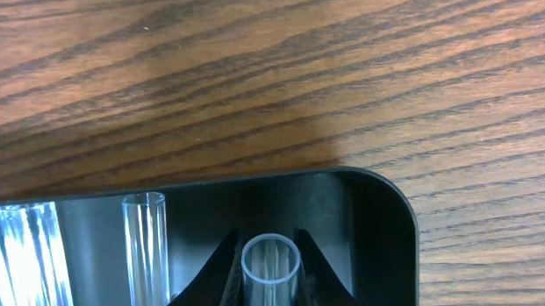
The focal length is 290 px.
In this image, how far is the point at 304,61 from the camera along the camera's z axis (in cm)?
12.3

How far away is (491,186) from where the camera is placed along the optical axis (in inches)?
5.01

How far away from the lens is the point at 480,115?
0.12m

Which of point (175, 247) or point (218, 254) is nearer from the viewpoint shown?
point (218, 254)

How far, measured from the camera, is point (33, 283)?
134mm

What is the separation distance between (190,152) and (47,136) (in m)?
0.07

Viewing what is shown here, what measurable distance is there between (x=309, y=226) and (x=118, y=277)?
0.09 meters

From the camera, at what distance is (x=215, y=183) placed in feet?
0.41

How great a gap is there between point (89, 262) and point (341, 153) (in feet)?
0.42

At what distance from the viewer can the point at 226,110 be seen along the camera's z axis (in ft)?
0.41

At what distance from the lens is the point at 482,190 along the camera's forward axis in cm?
12.8

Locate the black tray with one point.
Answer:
[380, 228]

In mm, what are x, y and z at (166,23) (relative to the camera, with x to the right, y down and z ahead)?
(-45, -56, 122)

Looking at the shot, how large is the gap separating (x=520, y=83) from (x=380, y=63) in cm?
6.0

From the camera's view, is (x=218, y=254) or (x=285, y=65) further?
(x=285, y=65)

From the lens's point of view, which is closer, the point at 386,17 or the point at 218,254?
the point at 218,254

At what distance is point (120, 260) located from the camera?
0.439 ft

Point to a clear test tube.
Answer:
(270, 263)

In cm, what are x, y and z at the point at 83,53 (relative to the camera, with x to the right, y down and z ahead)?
(-8.1, -4.3, 12.3)
